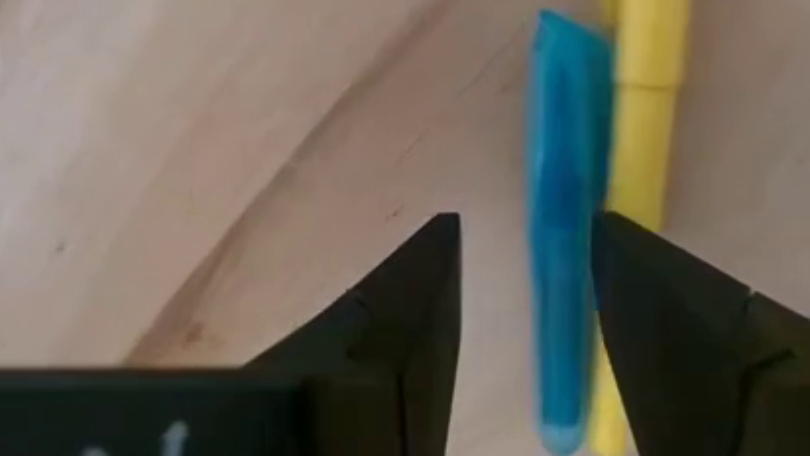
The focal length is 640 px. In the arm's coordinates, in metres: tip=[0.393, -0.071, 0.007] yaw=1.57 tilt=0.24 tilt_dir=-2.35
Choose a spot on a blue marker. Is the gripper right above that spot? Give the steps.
Blue marker: at (565, 219)
Where the gripper would land: (538, 221)
Gap right in the picture ~ 0.005 m
Gap up in the picture ~ 0.000 m
Picture right, in the arm's axes = (cos(yaw), sin(yaw)) = (cos(1.57), sin(1.57)) = (0.001, 1.000)
Picture up, in the arm's axes = (-sin(yaw), cos(yaw)) = (-1.000, 0.001)
Move = gap right * picture right + gap up * picture up = 0.005 * (0.001, 1.000) + 0.000 * (-1.000, 0.001) = (0.000, 0.005) m
New position = tip + move = (0.393, -0.071) + (0.000, 0.005) = (0.393, -0.066) m
Distance to move = sqrt(0.000**2 + 0.005**2) = 0.005 m
Lined up (within 0.02 m)? 0.005 < 0.02, so yes
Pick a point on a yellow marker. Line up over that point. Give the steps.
Yellow marker: at (655, 10)
Where the gripper would land: (538, 221)
Gap right in the picture ~ 0.020 m
Gap up in the picture ~ 0.040 m
Picture right, in the arm's axes = (cos(yaw), sin(yaw)) = (cos(1.57), sin(1.57)) = (0.001, 1.000)
Picture up, in the arm's axes = (-sin(yaw), cos(yaw)) = (-1.000, 0.001)
Move = gap right * picture right + gap up * picture up = 0.020 * (0.001, 1.000) + 0.040 * (-1.000, 0.001) = (-0.040, 0.020) m
New position = tip + move = (0.393, -0.071) + (-0.040, 0.020) = (0.353, -0.051) m
Distance to move = sqrt((-0.040)**2 + 0.020**2) = 0.045 m
Already lined up (within 0.02 m)? 0.045 >= 0.02, so no
